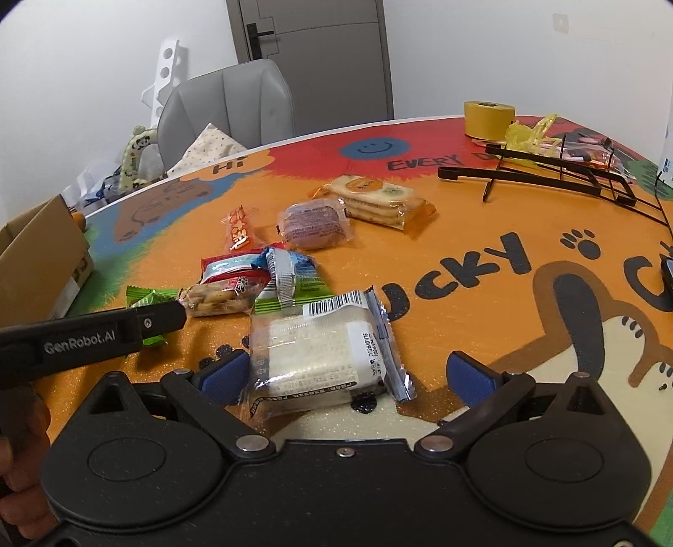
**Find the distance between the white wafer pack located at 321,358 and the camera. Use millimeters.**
125 mm

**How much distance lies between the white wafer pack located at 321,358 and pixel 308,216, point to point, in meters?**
0.137 m

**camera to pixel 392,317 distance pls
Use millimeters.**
184 mm

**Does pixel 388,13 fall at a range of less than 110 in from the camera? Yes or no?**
Yes

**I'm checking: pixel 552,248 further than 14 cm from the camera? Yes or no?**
Yes

